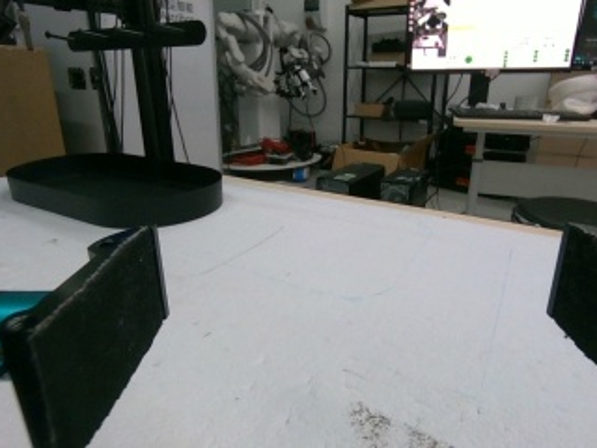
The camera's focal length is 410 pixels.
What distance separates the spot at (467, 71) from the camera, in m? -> 1.554
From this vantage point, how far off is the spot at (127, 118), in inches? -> 76.0
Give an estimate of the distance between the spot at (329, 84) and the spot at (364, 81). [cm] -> 31.2
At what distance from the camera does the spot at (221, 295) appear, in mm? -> 280
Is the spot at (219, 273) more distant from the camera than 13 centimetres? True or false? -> true
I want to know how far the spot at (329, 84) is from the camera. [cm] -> 339.5
